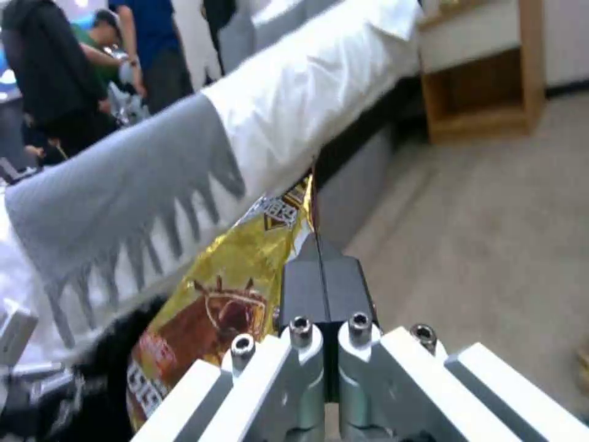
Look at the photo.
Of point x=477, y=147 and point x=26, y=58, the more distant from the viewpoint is point x=26, y=58.
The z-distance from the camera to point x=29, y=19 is 2.0 metres.
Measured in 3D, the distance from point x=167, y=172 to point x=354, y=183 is 0.7 metres.
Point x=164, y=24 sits 2.2 metres from the camera.
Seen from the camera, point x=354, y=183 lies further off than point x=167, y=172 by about 0.5 metres.
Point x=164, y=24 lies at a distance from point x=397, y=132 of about 1.8 metres.
